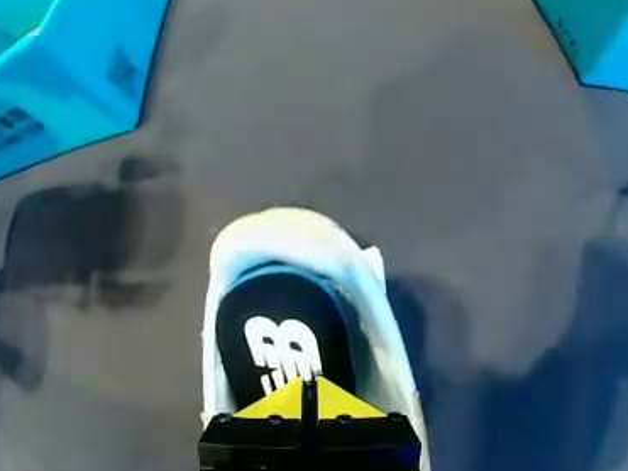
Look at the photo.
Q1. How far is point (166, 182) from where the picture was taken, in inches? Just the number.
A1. 10.6

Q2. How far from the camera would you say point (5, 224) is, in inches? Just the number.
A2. 11.7

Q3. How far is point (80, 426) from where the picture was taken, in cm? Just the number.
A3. 23.1

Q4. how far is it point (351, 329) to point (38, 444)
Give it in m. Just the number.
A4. 0.352

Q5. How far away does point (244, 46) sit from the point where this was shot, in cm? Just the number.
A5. 29.2

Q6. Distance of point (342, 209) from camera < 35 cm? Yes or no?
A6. Yes.

